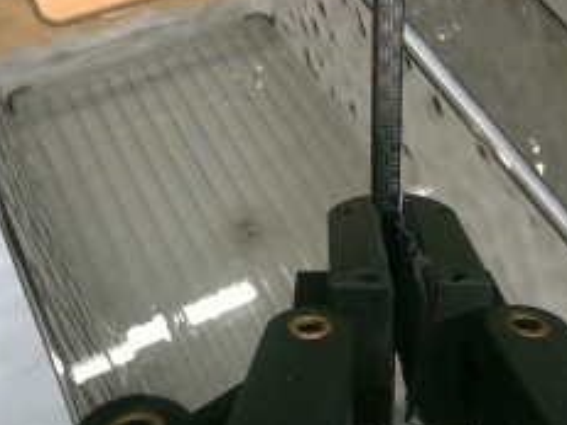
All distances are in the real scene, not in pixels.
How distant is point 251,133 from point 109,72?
0.085 metres

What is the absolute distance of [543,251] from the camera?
179 millimetres

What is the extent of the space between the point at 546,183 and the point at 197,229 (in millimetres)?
176

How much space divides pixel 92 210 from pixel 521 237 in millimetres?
187

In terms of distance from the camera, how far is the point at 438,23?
29.2 centimetres

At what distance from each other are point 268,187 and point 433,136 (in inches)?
3.32

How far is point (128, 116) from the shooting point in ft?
0.919

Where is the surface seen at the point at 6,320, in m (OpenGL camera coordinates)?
(-0.114, -0.045, -0.232)

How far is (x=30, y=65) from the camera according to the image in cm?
28.1

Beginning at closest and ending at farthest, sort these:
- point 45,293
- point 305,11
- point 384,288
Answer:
point 384,288
point 45,293
point 305,11

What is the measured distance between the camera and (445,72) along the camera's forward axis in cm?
30.2

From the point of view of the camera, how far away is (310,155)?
269mm

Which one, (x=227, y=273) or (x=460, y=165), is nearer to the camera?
(x=460, y=165)

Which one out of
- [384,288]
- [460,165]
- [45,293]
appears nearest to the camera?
[384,288]

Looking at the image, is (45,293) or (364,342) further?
(45,293)

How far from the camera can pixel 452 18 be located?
27.8 cm

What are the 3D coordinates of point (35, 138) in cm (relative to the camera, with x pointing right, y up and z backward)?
(-12.0, 3.6, -27.4)

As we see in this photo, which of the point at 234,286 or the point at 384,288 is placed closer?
the point at 384,288

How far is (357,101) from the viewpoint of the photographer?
260mm

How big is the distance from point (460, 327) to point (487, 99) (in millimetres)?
233

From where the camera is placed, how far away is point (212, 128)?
27.7 cm

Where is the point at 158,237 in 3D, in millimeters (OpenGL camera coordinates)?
(-56, -11, -248)
